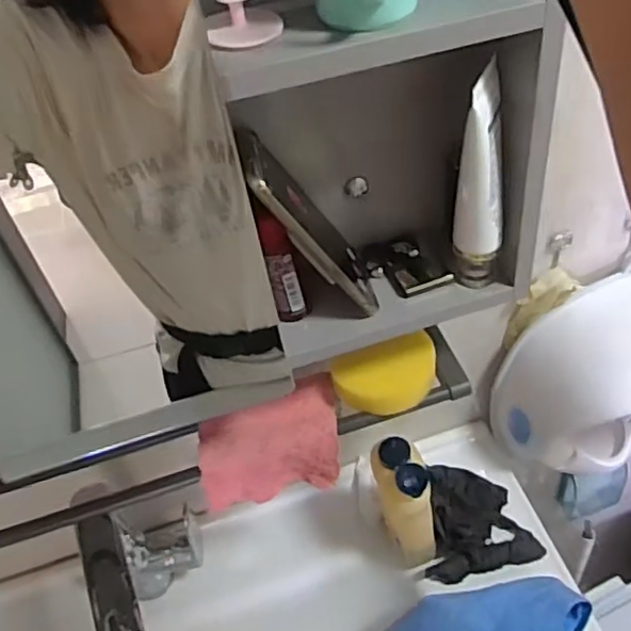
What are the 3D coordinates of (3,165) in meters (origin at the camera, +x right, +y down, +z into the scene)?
(-0.312, -0.151, 0.667)

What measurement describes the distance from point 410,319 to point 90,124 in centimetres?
40.1

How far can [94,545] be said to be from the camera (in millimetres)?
622

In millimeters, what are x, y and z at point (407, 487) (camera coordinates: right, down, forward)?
(92, 170, 642)

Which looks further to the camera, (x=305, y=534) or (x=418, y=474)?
(x=305, y=534)

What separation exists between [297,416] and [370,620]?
372 mm

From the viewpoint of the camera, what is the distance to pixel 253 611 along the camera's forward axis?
889 millimetres

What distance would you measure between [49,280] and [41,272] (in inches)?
1.91

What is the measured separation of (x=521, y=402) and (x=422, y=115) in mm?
417

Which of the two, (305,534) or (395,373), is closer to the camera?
(395,373)

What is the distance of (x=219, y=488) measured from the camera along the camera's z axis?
0.59 metres

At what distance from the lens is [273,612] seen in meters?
0.88

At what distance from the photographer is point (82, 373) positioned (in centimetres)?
251.2

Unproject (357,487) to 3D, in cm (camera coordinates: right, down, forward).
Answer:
(5.6, 22.3, 84.5)

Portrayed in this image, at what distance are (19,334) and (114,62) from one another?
1.38 meters

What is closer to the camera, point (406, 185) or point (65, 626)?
point (406, 185)

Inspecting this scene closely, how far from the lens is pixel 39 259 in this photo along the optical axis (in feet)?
7.89

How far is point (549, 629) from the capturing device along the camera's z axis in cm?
66.9

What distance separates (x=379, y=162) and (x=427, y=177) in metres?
0.04

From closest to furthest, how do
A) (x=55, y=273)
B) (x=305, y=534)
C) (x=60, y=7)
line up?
1. (x=60, y=7)
2. (x=305, y=534)
3. (x=55, y=273)

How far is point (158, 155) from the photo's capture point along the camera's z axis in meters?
0.70

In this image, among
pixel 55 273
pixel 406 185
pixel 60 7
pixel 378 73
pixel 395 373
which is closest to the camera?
pixel 378 73

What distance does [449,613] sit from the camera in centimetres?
69.8
